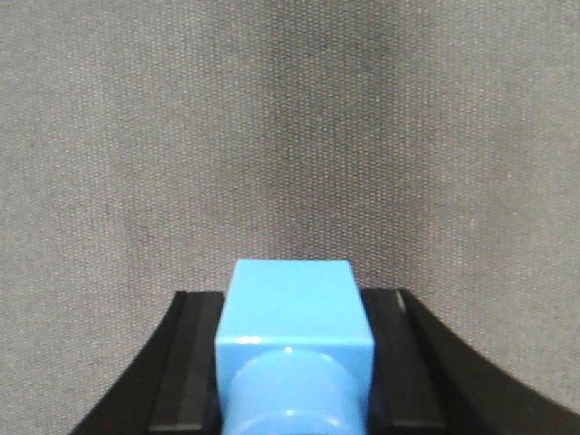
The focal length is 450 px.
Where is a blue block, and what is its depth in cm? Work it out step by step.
Location: (294, 343)
Endpoints: (216, 347), (373, 347)
Size in the image = 373 - 216 = 157 px
Actual size ≈ 2.9 cm
Depth = focal length · actual size / size in the image = 450 · 2.9 / 157 = 8.3 cm
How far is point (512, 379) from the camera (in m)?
0.077
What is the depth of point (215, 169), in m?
0.198
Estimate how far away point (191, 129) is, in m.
0.196
